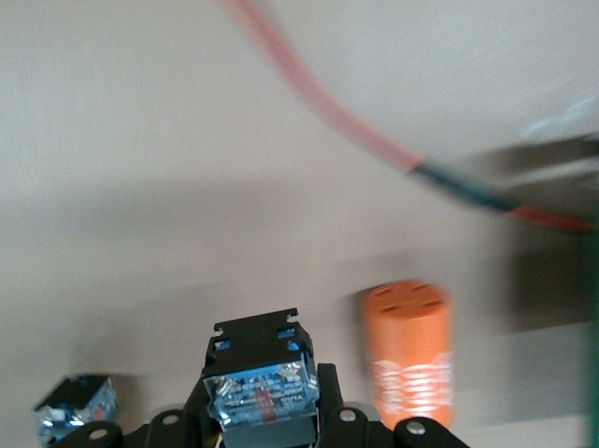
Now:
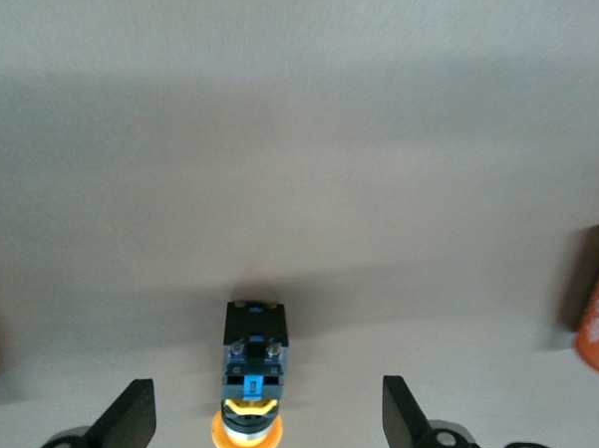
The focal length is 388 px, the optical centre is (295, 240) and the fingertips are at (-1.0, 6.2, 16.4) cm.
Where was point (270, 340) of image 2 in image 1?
[73, 407]
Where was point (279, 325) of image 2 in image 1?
[88, 393]
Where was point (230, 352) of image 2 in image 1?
[42, 418]
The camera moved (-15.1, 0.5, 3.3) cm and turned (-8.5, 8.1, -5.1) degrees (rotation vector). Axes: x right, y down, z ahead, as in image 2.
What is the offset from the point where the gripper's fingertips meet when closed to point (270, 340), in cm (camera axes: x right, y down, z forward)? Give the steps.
Match in image 1: (73, 407)
Lens distortion: small
With the camera's turn undone = (73, 407) rotated by (8.5, -8.1, 5.1) degrees = (-6, 332)
Disparity in x = -6 − 270 = -276 px
Pixels from centre = -6 − 295 = -301 px
Depth = (focal length × move right − pixels from centre × move ahead) / disparity = (388 × (-15.1) − (-301) × 3.3) / (-276) = (-5858.8 − (-993.3)) / (-276) = -4865.5 / (-276) = 17.6 cm
Right of the camera = (x − centre x) × depth / focal length = (270 − 295) × 17.6 / 388 = -1.1 cm
Down from the camera = (y − centre y) × depth / focal length = (340 − 240) × 17.6 / 388 = 4.5 cm
Offset = (right, down, depth) − fingertips = (-1.1, 4.5, 17.6) − (-1.0, 6.2, 16.4) = (-0.1, -1.7, 1.2) cm
Would the fingertips close on that exact spot? maybe
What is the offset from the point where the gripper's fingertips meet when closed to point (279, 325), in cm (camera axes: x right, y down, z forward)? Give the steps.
Match in image 1: (88, 393)
Lens distortion: small
With the camera's turn undone = (88, 393) rotated by (8.5, -8.1, 5.1) degrees = (12, 319)
Disparity in x = 12 − 279 = -267 px
Pixels from centre = 12 − 295 = -283 px
Depth = (focal length × move right − pixels from centre × move ahead) / disparity = (388 × (-15.1) − (-283) × 3.3) / (-267) = (-5858.8 − (-933.9)) / (-267) = -4924.9 / (-267) = 18.4 cm
Right of the camera = (x − centre x) × depth / focal length = (279 − 295) × 18.4 / 388 = -0.8 cm
Down from the camera = (y − centre y) × depth / focal length = (325 − 240) × 18.4 / 388 = 4.0 cm
Offset = (right, down, depth) − fingertips = (-0.8, 4.0, 18.4) − (-1.0, 6.2, 16.4) = (0.2, -2.2, 2.0) cm
Would the fingertips close on that exact spot? no
